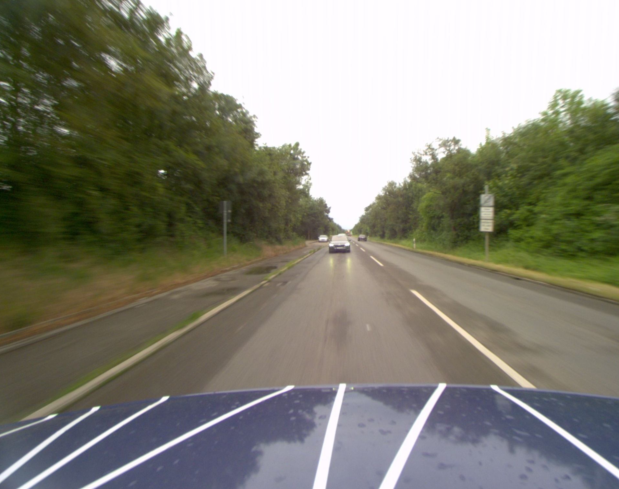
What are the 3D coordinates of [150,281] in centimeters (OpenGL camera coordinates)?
(-427, -101, -872)

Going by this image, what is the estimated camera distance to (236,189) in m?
18.7

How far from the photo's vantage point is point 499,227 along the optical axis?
56.8 ft

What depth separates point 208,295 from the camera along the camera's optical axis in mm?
8709

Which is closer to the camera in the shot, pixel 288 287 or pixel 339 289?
pixel 339 289

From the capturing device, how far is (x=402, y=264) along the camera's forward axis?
1496cm

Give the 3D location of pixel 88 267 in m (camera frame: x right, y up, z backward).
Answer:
(-5.37, -0.56, -8.02)

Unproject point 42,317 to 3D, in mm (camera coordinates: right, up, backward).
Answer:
(-4499, -1235, -5693)

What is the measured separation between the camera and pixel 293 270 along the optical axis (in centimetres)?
1426

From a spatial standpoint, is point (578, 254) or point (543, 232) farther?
point (543, 232)

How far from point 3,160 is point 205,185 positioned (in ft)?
28.1

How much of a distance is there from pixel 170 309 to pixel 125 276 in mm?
2119

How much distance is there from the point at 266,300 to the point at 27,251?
535 cm

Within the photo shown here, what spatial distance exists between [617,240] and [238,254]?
53.3 ft

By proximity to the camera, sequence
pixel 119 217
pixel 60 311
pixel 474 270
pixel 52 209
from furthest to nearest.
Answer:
pixel 474 270 → pixel 119 217 → pixel 52 209 → pixel 60 311

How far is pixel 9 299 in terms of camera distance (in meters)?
5.70

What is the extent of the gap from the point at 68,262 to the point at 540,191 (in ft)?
65.7

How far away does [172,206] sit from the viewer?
12512 millimetres

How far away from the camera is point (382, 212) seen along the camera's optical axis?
182 feet

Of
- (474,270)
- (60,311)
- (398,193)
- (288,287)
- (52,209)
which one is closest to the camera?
(60,311)

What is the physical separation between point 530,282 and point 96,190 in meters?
14.1

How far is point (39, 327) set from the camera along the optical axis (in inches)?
219

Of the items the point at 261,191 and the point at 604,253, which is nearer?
the point at 604,253
